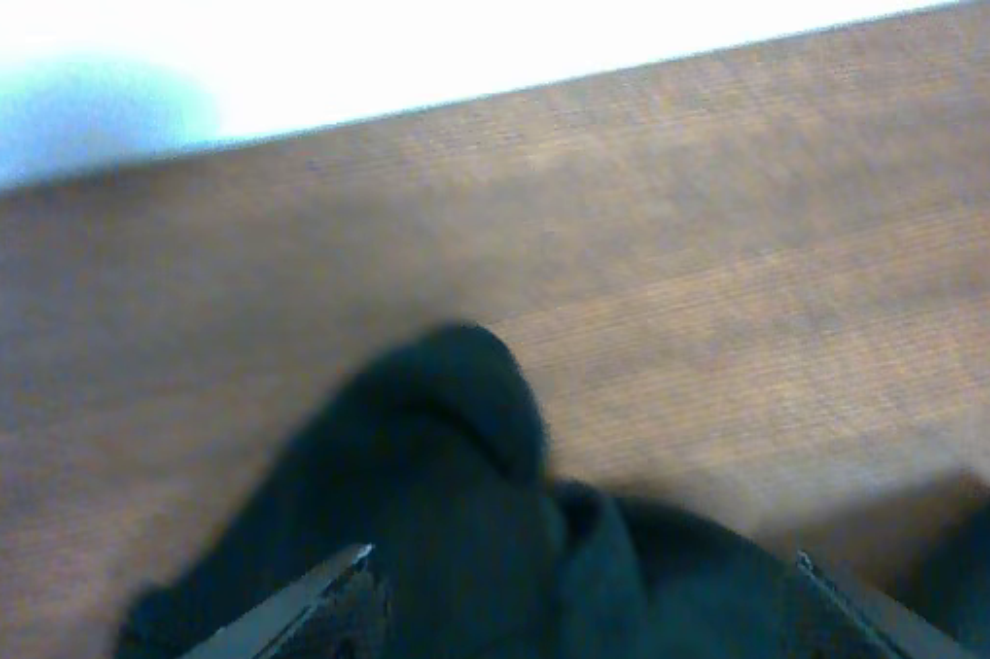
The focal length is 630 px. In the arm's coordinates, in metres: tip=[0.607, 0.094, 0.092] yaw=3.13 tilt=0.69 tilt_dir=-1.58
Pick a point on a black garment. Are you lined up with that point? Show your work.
Black garment: pixel (578, 593)
Going straight down, the gripper lands at: (581, 552)
Error right in the image ~ -0.001 m
Error up in the image ~ -0.010 m
Image right, in the arm's axes = (cos(yaw), sin(yaw)) = (cos(3.13), sin(3.13)) = (-1.000, 0.012)
Image up, in the arm's axes = (-sin(yaw), cos(yaw)) = (-0.012, -1.000)
Move = error right * image right + error up * image up = -0.001 * (-1.000, 0.012) + (-0.010) * (-0.012, -1.000) = (0.001, 0.010) m
New position = tip + move = (0.607, 0.094) + (0.001, 0.010) = (0.608, 0.104) m
Distance to move = sqrt(0.001**2 + 0.010**2) = 0.010 m
Lined up (within 0.02 m)? 0.010 < 0.02, so yes
